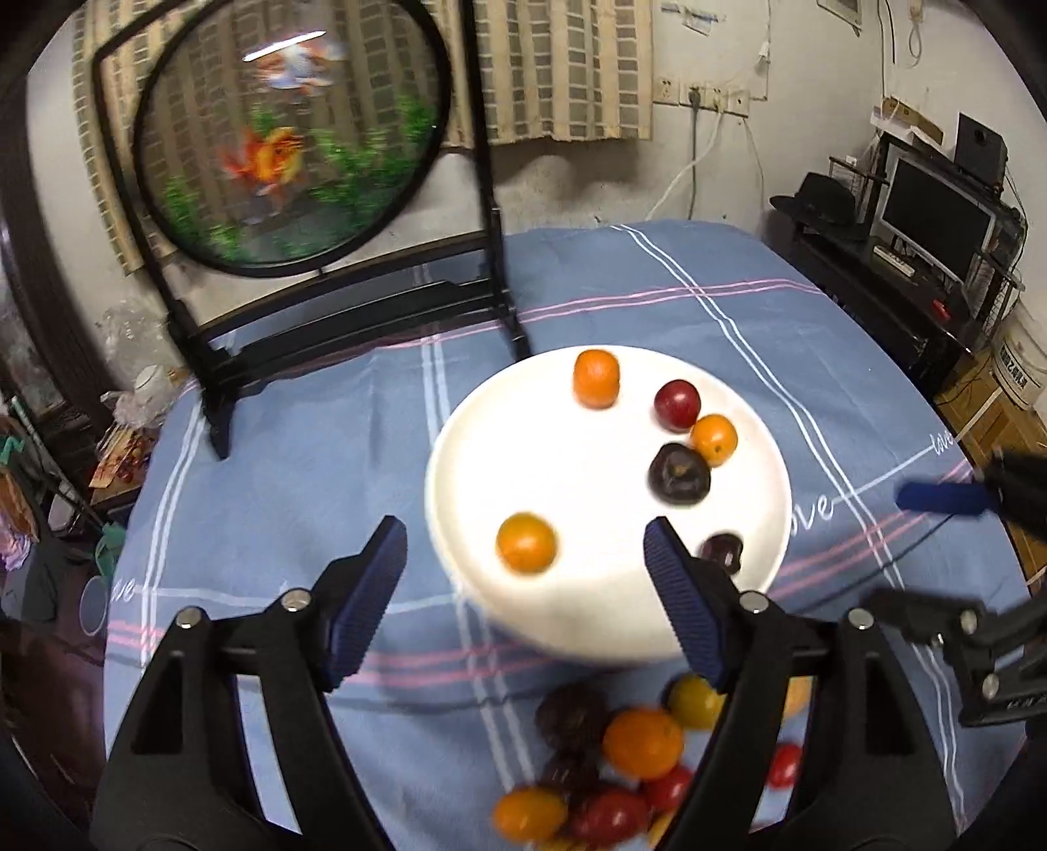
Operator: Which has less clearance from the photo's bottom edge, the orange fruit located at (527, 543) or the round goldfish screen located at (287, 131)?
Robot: The orange fruit.
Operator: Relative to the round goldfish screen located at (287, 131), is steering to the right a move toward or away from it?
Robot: Away from.
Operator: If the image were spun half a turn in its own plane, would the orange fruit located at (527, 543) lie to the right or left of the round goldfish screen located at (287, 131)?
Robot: Left.
